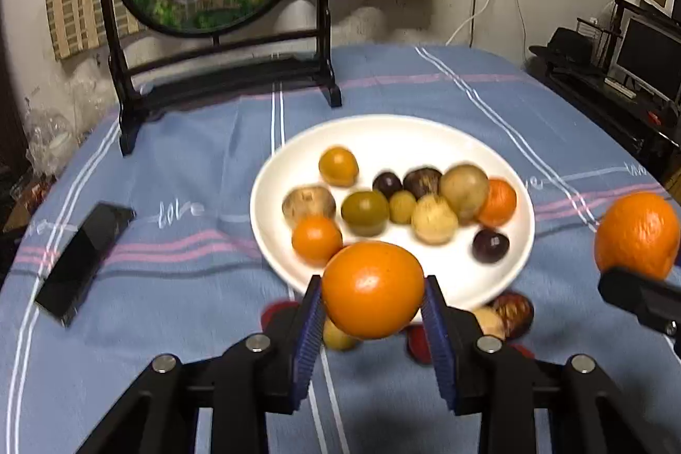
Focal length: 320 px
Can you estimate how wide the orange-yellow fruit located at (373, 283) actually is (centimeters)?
3.4

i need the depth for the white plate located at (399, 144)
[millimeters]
365

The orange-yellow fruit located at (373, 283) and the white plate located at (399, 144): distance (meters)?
0.283

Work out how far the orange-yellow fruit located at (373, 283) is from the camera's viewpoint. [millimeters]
98

